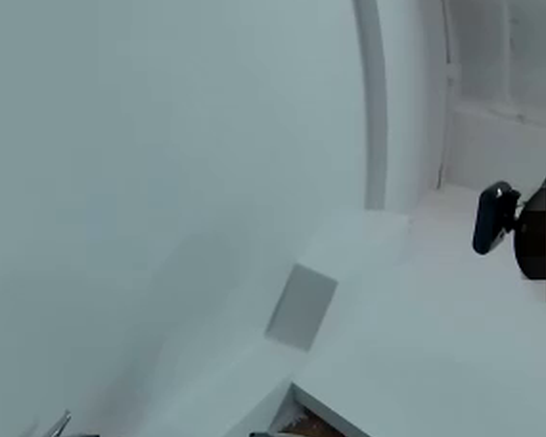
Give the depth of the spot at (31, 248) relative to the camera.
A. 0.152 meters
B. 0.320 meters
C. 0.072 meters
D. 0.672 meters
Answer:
B
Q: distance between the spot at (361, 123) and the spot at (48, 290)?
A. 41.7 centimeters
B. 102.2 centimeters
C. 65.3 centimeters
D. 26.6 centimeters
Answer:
B
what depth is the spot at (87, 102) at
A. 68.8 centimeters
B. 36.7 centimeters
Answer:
B
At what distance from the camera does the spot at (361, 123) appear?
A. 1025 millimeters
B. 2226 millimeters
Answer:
A
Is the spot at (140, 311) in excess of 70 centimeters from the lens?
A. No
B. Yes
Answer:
A
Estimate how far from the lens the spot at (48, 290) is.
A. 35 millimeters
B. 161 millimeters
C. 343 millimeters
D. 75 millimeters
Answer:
C
